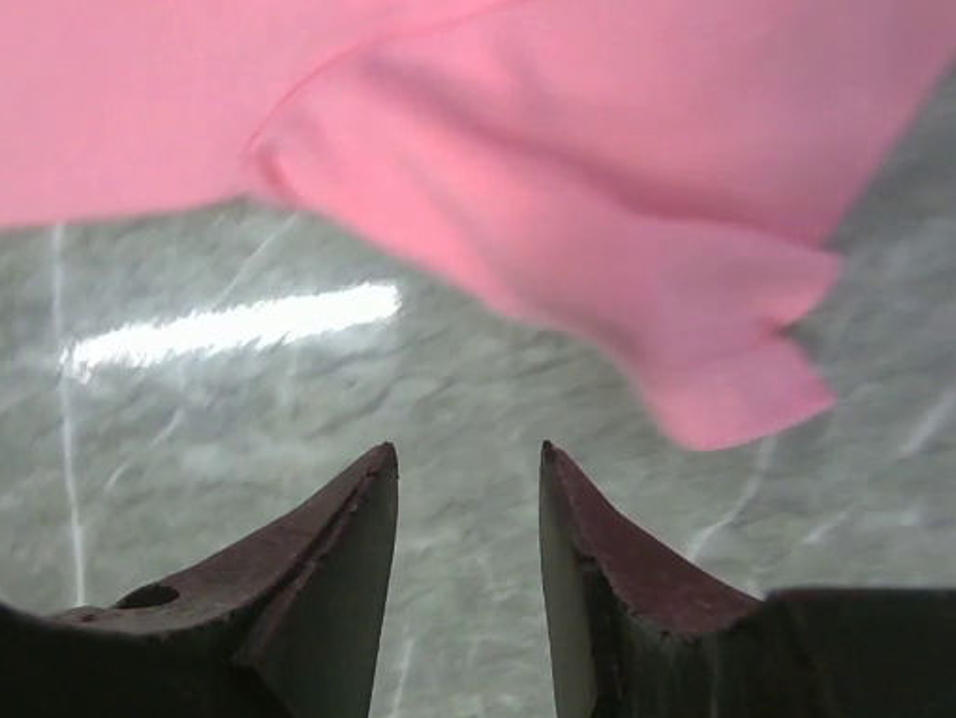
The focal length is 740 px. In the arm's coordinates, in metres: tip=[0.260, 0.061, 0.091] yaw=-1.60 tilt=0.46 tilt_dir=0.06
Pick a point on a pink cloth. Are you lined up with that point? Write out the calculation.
Pink cloth: at (613, 126)
Spot straight below the gripper: (488, 322)
Error right in the picture ≈ 0.034 m
Error up in the picture ≈ 0.057 m
Picture right, in the arm's axes = (cos(yaw), sin(yaw)) = (cos(-1.60), sin(-1.60)) = (-0.029, -1.000)
Picture up, in the arm's axes = (-sin(yaw), cos(yaw)) = (1.000, -0.029)
Move = error right · picture right + error up · picture up = 0.034 · (-0.029, -1.000) + 0.057 · (1.000, -0.029) = (0.056, -0.036) m
Goal = tip + move = (0.260, 0.061) + (0.056, -0.036) = (0.316, 0.025) m
Length of the move = √(0.056² + (-0.036)²) = 0.067 m
Lined up (within 0.02 m)? 0.067 ≥ 0.02, so no
